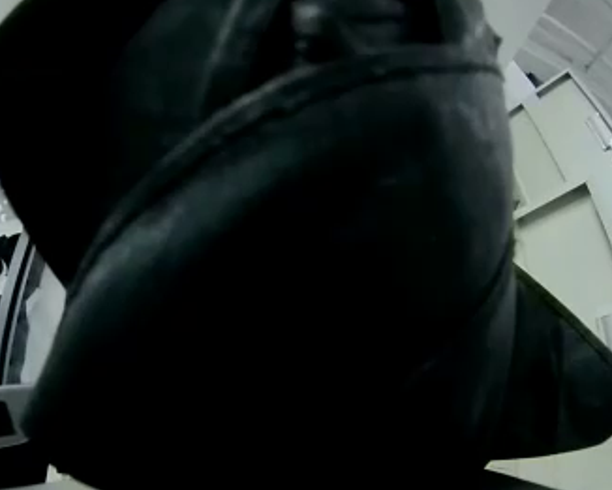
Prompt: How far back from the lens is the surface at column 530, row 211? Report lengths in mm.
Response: 318

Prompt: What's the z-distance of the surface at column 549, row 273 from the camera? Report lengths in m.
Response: 0.285

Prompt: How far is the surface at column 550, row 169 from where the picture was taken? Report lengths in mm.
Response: 541

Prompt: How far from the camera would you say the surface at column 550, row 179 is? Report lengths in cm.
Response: 53.7

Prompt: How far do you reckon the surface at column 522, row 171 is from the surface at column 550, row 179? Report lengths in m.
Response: 0.078

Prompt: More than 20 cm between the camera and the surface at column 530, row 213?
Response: Yes

